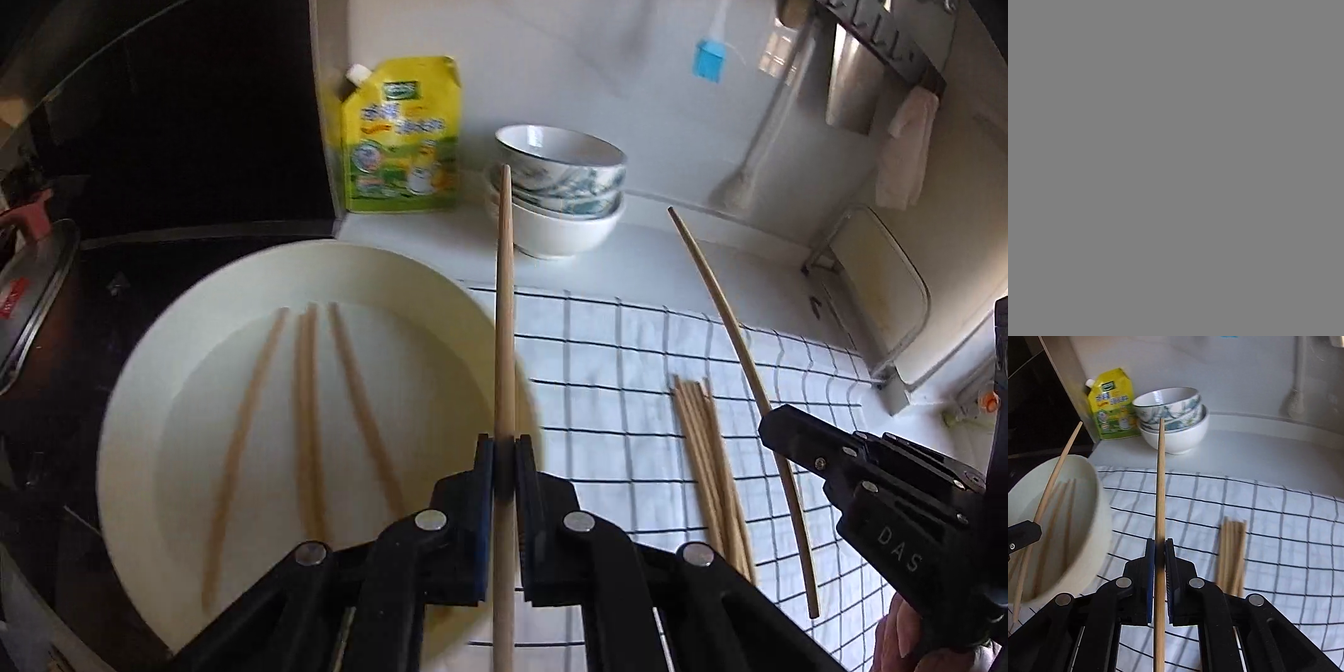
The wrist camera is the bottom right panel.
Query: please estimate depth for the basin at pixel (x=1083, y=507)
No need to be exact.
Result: ~30 cm
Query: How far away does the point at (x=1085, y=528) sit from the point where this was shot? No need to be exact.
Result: ~28 cm
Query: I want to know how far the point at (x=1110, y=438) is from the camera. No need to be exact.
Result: ~46 cm
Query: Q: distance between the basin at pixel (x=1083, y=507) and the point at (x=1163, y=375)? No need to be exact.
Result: ~31 cm
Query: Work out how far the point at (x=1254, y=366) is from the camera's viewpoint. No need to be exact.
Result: ~27 cm
